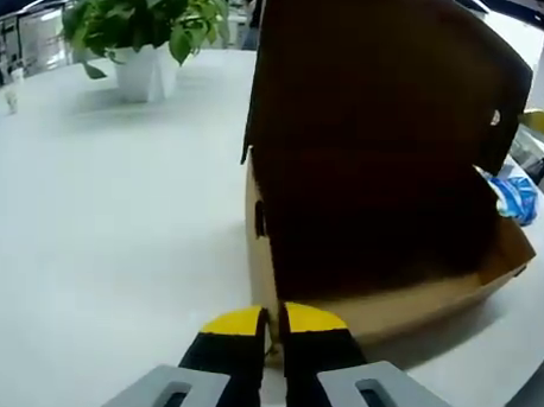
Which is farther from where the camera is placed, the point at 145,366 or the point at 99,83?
the point at 99,83

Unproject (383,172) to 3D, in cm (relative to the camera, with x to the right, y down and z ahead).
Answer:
(10.6, -2.9, 22.3)

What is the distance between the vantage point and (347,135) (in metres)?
0.203

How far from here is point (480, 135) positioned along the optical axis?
0.207m

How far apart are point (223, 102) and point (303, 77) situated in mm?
351

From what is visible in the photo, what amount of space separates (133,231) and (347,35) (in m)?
0.264

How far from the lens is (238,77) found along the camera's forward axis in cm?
60.6

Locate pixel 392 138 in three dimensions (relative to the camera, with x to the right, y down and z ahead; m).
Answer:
(0.112, -0.060, 0.208)

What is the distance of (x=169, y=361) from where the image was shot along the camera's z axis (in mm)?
153

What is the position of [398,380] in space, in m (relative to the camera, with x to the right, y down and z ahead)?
(0.034, 0.049, 0.049)

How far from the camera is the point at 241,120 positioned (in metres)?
0.427

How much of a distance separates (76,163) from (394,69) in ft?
1.385

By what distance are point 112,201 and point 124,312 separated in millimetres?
142

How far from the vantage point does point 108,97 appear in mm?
469

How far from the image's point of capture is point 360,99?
0.181 m

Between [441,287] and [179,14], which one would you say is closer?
[441,287]

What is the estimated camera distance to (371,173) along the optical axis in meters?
0.223

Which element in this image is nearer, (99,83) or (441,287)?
(441,287)

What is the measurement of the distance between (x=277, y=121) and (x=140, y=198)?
18.6 cm

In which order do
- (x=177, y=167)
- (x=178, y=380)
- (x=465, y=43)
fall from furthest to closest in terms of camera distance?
(x=177, y=167) → (x=465, y=43) → (x=178, y=380)

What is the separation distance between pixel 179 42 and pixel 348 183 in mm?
346

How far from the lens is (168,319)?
0.581 ft

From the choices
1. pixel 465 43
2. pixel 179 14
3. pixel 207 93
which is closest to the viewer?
pixel 465 43
